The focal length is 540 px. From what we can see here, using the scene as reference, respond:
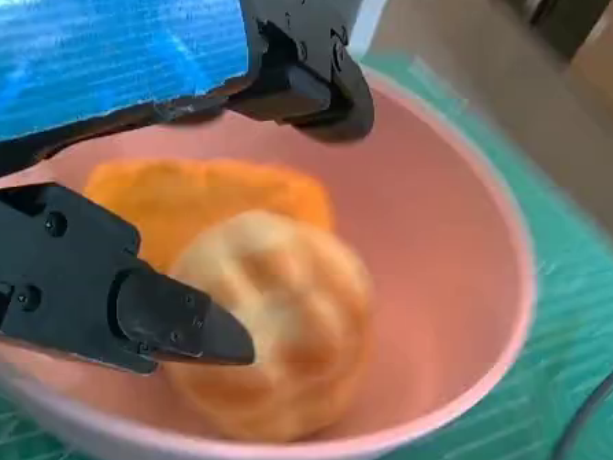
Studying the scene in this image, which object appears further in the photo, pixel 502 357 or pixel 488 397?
pixel 488 397

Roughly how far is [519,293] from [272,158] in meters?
0.12

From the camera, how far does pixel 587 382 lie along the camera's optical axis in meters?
0.27

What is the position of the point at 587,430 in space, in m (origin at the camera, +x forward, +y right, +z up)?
(0.251, 0.126, -0.090)

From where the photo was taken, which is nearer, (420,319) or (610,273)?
(420,319)

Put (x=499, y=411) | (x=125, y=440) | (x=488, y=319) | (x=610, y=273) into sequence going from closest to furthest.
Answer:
(x=125, y=440), (x=488, y=319), (x=499, y=411), (x=610, y=273)

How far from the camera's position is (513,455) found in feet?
0.76

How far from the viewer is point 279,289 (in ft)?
0.52

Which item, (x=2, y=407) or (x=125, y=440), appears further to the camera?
(x=2, y=407)

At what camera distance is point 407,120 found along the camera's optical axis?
0.743 feet

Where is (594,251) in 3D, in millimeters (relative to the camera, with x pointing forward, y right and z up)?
(350, 179, -14)

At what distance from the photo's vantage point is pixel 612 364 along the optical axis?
286 millimetres

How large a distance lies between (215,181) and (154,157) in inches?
1.63

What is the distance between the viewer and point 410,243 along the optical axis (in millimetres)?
223

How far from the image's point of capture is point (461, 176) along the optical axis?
0.21 metres

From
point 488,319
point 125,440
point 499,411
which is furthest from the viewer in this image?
point 499,411

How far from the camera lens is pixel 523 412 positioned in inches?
9.81

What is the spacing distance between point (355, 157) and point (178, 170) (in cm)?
8.0

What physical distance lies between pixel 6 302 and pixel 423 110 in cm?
18.8

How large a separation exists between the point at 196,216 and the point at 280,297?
5.4 cm

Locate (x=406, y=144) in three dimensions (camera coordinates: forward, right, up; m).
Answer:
(0.228, 0.041, 0.035)

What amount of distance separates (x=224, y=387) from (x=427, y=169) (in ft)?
0.39

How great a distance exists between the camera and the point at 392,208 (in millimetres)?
231
